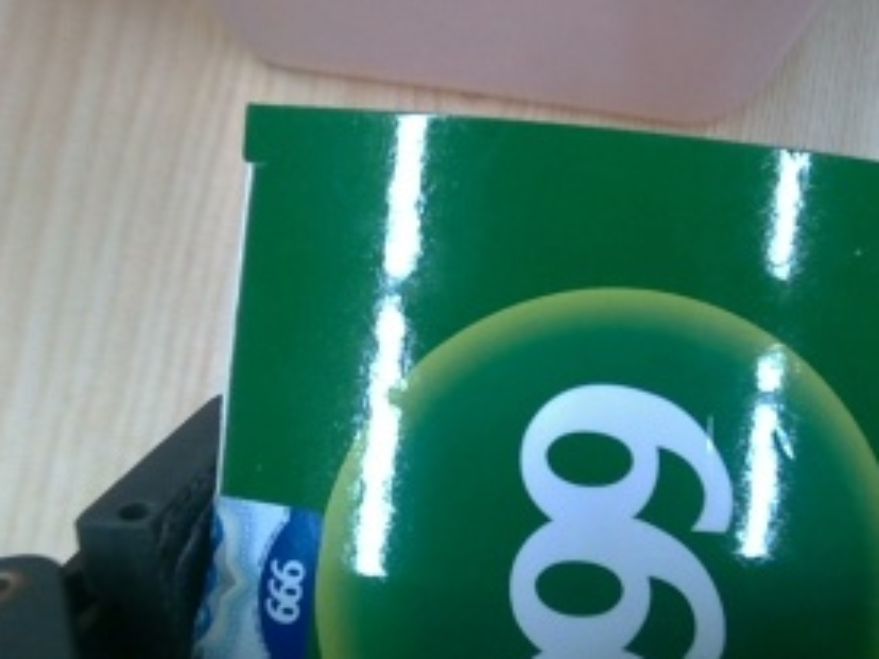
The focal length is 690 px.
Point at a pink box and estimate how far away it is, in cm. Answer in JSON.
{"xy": [514, 46], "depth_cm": 16.1}
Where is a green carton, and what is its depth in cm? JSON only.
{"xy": [593, 469], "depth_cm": 7.1}
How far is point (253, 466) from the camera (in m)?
0.072
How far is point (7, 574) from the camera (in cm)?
6.4
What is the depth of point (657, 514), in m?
0.070
